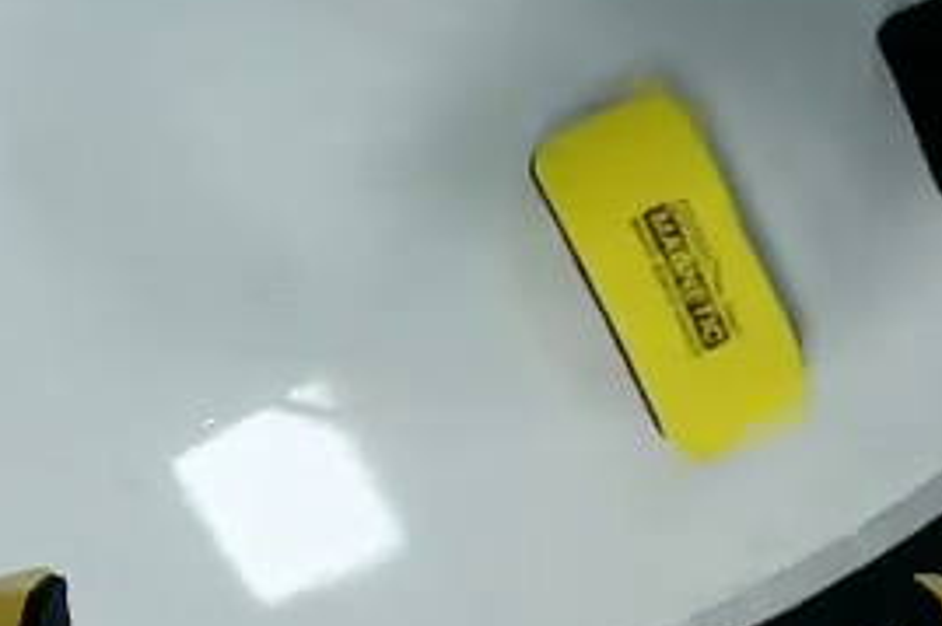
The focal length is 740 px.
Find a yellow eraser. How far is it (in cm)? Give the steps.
Location: (632, 187)
Edges: (597, 113), (755, 433)
Apparent size = √((755 - 597)² + (433 - 113)²) = 357 px
Physical size ≈ 11.0 cm
Distance from the camera = focal length × physical size / apparent size = 740 × 11.0 / 357 = 22.8 cm
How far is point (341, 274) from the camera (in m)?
0.240
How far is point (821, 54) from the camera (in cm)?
23.4
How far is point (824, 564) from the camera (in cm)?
24.5
